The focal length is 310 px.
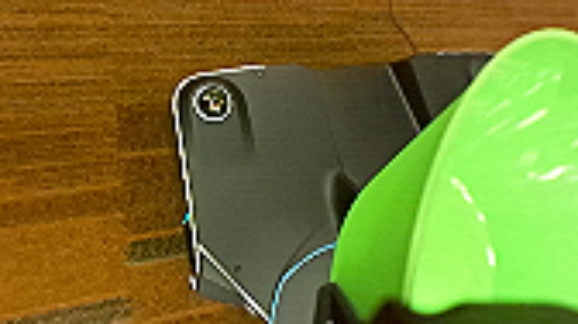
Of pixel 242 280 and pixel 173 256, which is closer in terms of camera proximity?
pixel 242 280

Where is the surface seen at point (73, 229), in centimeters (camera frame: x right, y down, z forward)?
(-44.0, 13.7, 63.9)

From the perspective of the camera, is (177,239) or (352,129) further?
(177,239)

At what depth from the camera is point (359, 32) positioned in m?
0.901

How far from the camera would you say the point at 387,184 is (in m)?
0.130

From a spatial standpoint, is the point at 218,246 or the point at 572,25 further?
the point at 572,25

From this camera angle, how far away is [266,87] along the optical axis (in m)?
0.483

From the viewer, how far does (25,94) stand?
662 mm

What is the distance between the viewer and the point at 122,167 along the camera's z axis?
67.9cm

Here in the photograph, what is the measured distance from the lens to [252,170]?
0.439 m

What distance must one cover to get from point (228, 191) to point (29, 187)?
1.618 feet

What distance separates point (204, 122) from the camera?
0.444 meters

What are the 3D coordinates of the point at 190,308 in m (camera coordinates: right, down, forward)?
(-0.208, 0.311, 0.663)

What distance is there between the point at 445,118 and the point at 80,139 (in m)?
0.751

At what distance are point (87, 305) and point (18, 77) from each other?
1.637ft

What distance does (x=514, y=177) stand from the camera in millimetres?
177

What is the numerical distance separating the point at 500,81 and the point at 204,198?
1.170 feet
